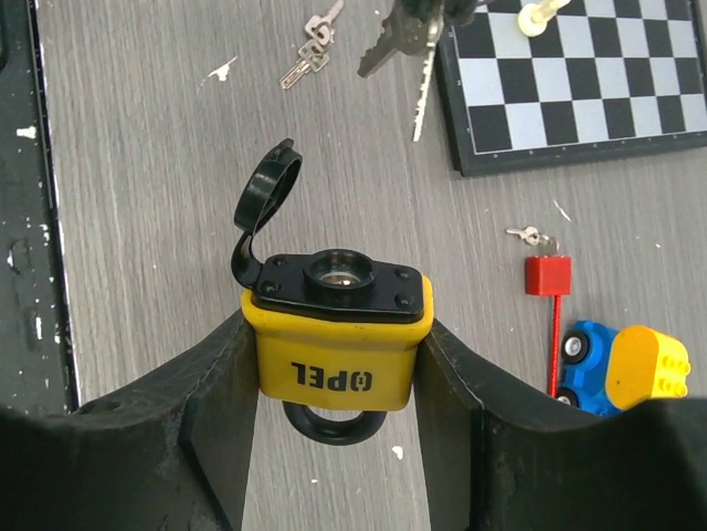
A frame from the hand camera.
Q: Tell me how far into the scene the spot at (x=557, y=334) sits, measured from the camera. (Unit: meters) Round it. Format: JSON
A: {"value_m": 0.38}
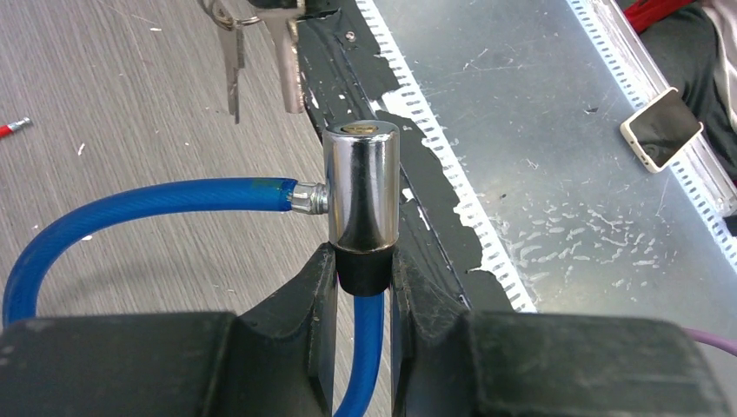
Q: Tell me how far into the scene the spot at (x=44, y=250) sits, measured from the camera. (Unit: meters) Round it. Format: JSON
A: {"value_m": 0.16}
